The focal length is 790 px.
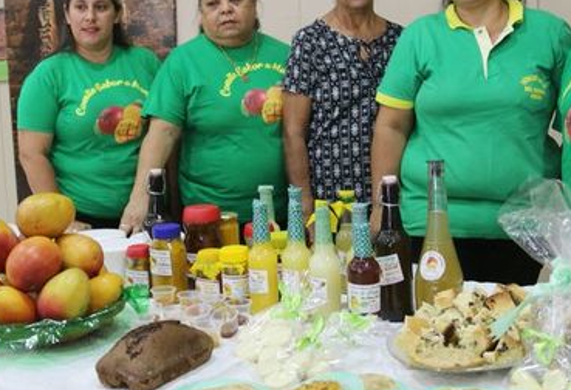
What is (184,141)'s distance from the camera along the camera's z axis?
2521 millimetres

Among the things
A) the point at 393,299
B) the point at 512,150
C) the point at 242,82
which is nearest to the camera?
the point at 393,299

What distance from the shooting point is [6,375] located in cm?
123

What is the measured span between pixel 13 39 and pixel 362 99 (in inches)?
88.3

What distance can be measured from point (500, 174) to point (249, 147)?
77 centimetres

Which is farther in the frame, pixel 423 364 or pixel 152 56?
pixel 152 56

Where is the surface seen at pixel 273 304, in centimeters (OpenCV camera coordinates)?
(-2, 19, 139)

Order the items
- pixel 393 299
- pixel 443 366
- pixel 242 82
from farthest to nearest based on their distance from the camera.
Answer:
1. pixel 242 82
2. pixel 393 299
3. pixel 443 366

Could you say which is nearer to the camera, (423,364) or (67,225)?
(423,364)

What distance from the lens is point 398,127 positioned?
220 cm

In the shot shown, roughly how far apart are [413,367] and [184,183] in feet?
4.97

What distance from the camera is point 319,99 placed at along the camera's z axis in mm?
2337

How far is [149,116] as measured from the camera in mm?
2496

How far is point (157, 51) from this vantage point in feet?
11.3

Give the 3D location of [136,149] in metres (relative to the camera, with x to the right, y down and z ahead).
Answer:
(-0.49, -0.15, 2.59)

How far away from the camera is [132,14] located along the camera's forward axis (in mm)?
3466

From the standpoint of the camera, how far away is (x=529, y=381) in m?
1.06

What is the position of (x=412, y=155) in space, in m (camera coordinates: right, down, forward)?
(0.34, -0.11, 2.16)

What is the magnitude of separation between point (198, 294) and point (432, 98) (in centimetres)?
97

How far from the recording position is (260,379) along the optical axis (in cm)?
119

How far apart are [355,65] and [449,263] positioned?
1.09m

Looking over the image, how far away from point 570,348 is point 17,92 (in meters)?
3.38

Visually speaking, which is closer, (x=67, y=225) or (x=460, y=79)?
(x=67, y=225)
